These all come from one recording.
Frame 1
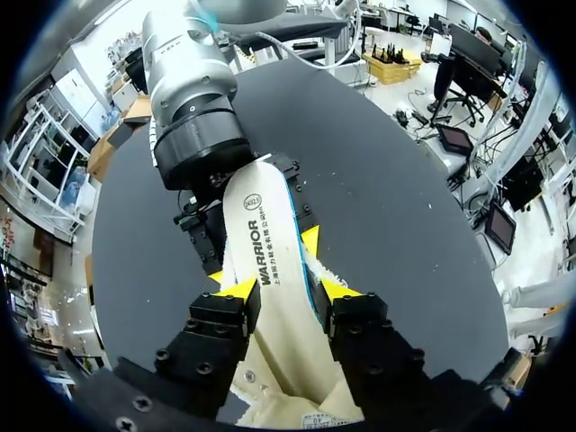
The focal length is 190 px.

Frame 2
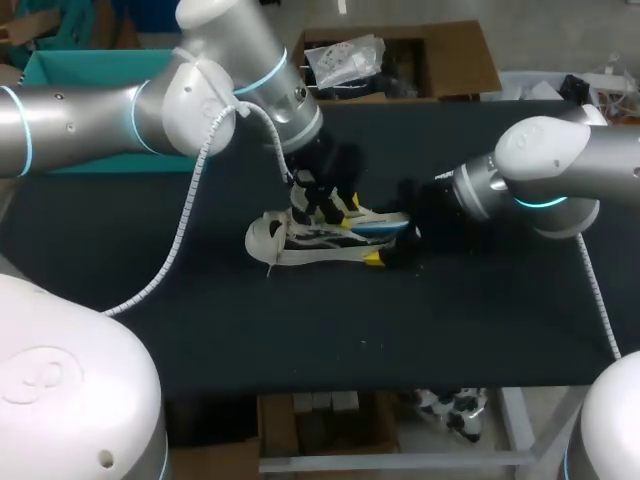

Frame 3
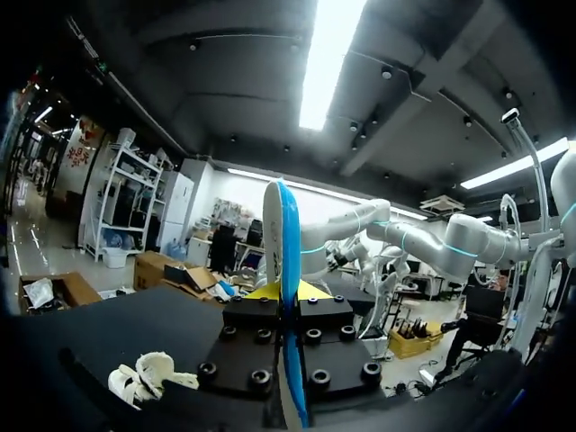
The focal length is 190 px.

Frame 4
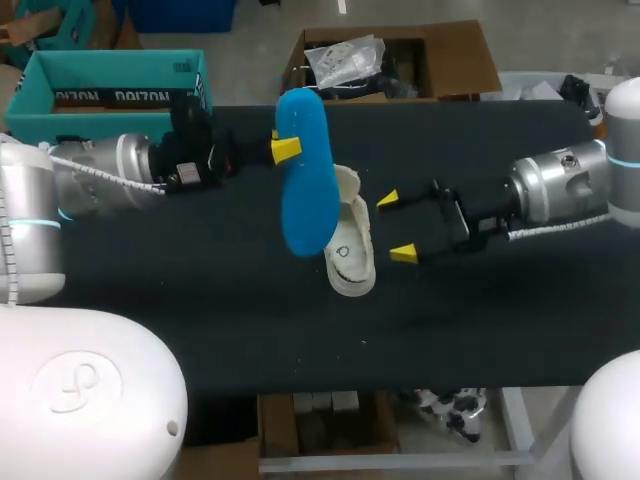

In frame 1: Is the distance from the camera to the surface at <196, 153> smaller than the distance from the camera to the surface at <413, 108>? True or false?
True
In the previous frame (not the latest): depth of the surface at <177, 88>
270.5 cm
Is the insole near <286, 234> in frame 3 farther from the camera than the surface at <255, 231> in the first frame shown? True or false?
False
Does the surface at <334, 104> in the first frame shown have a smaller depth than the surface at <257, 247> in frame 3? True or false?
True
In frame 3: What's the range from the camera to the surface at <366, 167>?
457.9 cm
